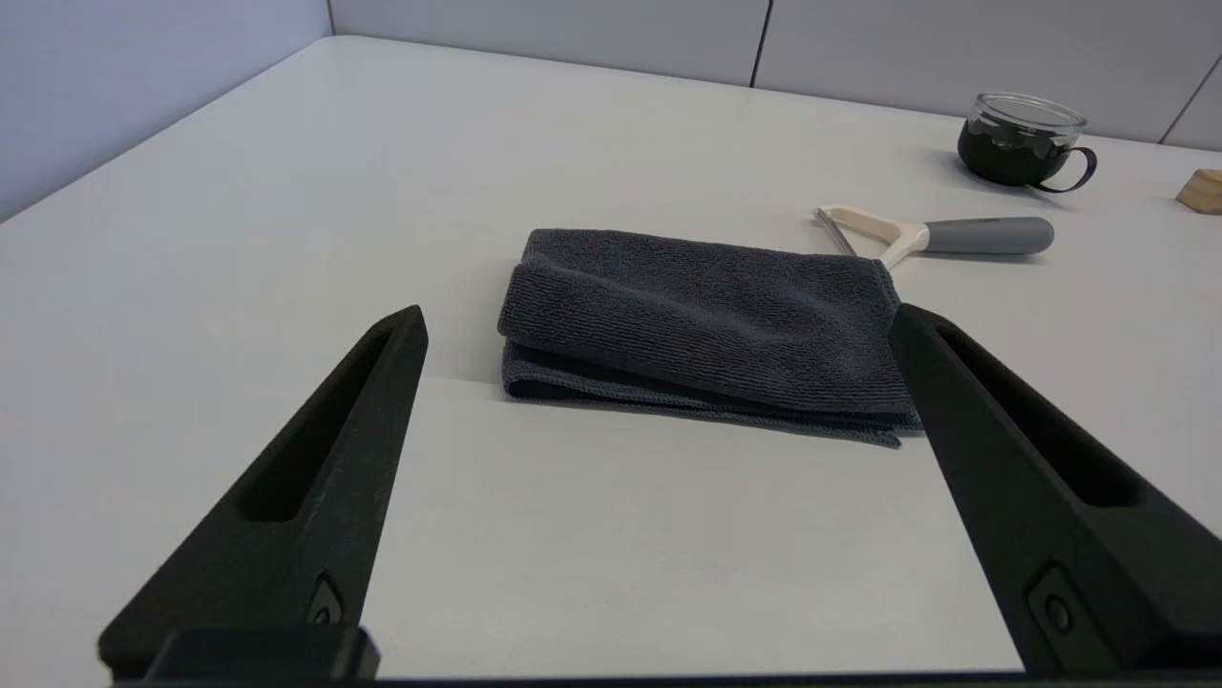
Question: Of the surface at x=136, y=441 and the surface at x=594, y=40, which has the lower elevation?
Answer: The surface at x=136, y=441

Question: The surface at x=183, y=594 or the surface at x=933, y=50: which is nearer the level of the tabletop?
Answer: The surface at x=933, y=50

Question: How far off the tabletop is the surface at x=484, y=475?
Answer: Around 0.0 cm

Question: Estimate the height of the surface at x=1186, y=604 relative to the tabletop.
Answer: Around 12.4 cm

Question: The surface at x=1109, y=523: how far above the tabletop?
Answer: Around 12.3 cm

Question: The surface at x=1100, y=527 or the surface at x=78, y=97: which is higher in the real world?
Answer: The surface at x=1100, y=527

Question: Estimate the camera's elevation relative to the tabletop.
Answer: Around 18.0 cm

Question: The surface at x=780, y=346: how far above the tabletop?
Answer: Around 1.9 cm

